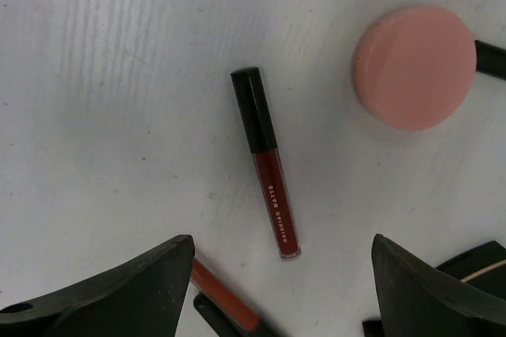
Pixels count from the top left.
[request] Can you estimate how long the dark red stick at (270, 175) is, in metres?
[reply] Roughly 0.102 metres.
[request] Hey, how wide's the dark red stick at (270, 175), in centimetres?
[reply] Roughly 1.2 centimetres.
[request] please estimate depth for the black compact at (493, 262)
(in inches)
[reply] About 8.7 inches.
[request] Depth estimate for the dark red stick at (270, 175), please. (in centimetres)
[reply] The dark red stick at (270, 175) sits about 18.1 centimetres away.
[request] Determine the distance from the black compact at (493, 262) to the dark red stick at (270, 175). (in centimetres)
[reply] Estimated: 14.8 centimetres.
